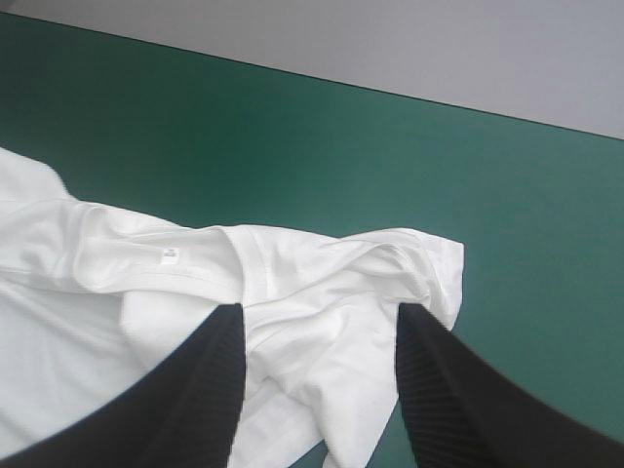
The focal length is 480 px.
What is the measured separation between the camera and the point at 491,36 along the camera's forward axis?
60.4 cm

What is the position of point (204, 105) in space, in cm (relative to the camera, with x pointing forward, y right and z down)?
(58.0, -12.8, -12.7)

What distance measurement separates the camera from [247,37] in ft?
2.071

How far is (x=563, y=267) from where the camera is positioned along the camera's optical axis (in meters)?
0.460

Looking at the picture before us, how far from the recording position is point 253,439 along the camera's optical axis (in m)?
0.397

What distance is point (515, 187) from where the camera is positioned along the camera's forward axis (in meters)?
0.505

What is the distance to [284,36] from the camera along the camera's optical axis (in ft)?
2.062

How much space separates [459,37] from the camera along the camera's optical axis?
0.608 metres

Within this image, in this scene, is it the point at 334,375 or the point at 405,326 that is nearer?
the point at 405,326

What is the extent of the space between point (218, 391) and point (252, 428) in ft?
1.108

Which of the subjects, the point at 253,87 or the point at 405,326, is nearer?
the point at 405,326

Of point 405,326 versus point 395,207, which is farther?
point 395,207

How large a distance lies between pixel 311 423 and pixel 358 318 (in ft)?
0.312

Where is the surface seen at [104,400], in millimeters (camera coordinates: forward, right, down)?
(417, -177, 162)

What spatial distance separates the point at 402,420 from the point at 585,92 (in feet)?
1.385

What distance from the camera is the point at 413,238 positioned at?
455 millimetres

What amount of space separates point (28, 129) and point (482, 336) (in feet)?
1.787
